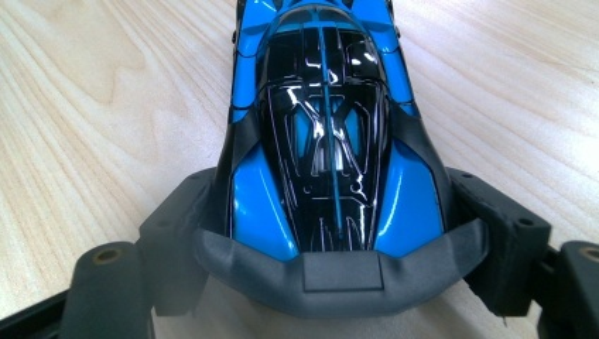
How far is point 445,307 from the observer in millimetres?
92

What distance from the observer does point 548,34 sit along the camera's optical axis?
0.505 feet

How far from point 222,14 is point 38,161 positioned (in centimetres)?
11.2

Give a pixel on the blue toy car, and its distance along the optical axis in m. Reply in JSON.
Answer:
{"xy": [325, 141], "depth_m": 0.074}

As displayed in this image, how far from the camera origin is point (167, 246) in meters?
0.062

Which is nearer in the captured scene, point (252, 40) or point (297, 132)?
point (297, 132)

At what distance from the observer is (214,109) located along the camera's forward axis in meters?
0.133

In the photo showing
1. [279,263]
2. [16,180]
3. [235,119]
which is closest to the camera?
[279,263]

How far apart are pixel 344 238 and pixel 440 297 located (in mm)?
49

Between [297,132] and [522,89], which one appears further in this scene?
[522,89]

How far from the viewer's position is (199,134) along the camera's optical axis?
126 mm

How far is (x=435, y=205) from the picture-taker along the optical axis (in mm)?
71

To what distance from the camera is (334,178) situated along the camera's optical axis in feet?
0.235

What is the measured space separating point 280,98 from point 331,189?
0.028m

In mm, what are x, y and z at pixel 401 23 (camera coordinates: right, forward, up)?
(54, 160, 76)

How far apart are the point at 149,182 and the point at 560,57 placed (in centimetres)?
19.3

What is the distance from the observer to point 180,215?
0.067 metres

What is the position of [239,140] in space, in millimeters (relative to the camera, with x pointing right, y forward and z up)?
(-15, 78, 7)
